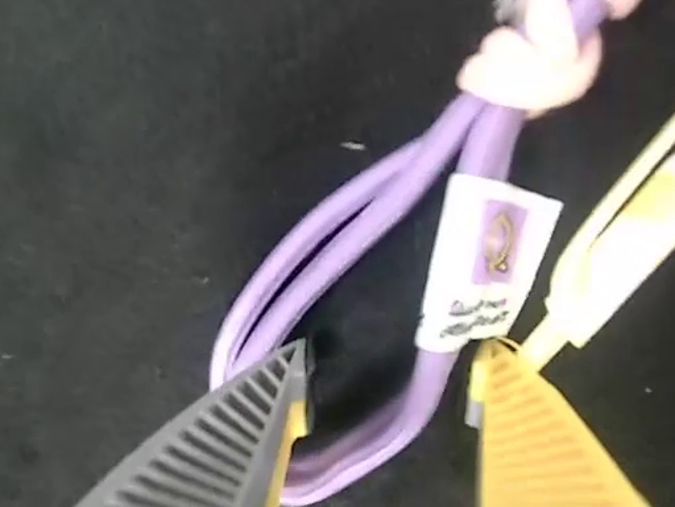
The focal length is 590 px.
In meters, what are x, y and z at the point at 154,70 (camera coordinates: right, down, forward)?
(-0.046, -0.047, 0.154)

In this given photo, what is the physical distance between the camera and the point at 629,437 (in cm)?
14.1

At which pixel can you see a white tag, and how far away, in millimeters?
(485,262), 125 millimeters

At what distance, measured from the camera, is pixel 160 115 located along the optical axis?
15.6cm

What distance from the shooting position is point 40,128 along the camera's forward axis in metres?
0.166

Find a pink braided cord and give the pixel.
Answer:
(555, 31)

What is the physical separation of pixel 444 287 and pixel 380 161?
0.123 ft

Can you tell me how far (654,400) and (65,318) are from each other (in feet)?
0.518

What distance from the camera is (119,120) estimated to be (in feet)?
0.523

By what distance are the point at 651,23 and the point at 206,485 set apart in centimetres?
12.6

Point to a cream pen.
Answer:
(657, 202)

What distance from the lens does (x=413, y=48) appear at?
13.7 cm

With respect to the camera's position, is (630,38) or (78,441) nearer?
(630,38)

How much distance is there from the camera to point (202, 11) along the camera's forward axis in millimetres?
148

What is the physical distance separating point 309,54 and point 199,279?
0.065m

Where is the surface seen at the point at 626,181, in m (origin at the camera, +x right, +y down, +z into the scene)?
(0.065, -0.016, 0.132)

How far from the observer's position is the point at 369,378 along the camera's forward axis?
6.10 inches

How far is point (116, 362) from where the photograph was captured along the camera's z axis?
173 millimetres
